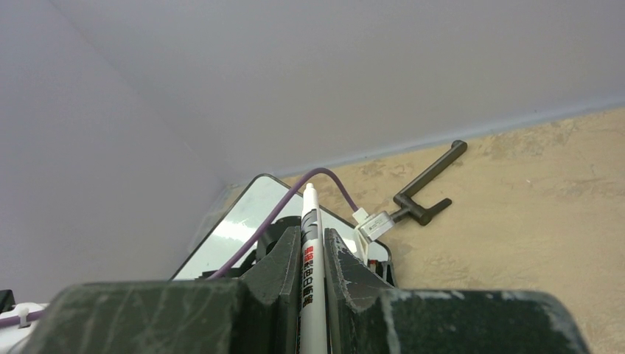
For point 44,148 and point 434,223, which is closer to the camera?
point 434,223

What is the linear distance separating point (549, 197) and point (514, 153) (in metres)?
0.120

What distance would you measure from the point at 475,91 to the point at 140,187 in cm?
85.2

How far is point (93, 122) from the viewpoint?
78.8cm

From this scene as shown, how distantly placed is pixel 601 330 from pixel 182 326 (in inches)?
20.22

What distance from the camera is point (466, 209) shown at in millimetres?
575

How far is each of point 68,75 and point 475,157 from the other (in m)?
0.948

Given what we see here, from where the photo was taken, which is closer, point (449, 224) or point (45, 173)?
point (449, 224)

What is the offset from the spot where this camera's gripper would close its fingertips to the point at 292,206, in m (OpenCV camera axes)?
(-0.045, 0.019, 0.442)

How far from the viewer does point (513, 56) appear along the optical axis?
577mm

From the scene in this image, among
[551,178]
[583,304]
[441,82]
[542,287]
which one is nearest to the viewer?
[583,304]

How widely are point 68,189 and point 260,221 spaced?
0.489 metres

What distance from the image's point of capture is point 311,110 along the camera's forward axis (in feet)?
2.577

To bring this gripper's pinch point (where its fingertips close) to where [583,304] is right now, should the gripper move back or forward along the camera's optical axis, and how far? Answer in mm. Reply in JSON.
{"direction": "forward", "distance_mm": 249}

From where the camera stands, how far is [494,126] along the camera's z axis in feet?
2.217

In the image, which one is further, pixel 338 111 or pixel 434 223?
pixel 338 111

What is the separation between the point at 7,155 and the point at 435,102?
2.924ft

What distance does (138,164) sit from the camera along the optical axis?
0.866 meters

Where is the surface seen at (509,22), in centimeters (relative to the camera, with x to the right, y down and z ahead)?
(32.7, -27.2, 54.0)

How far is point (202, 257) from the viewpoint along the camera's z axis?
560 millimetres

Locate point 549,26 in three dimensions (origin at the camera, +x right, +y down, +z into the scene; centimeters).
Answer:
(38.7, -25.9, 53.0)

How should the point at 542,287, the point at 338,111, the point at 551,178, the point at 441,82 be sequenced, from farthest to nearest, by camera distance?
the point at 338,111
the point at 441,82
the point at 551,178
the point at 542,287

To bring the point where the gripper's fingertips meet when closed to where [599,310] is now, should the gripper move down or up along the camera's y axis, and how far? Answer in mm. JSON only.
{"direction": "down", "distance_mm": 132}

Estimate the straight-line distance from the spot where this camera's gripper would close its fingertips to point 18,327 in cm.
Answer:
31.1

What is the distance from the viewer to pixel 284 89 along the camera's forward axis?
761 mm

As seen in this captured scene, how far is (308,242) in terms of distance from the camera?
119 mm

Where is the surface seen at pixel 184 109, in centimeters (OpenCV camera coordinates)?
(-37.7, -20.3, 89.7)
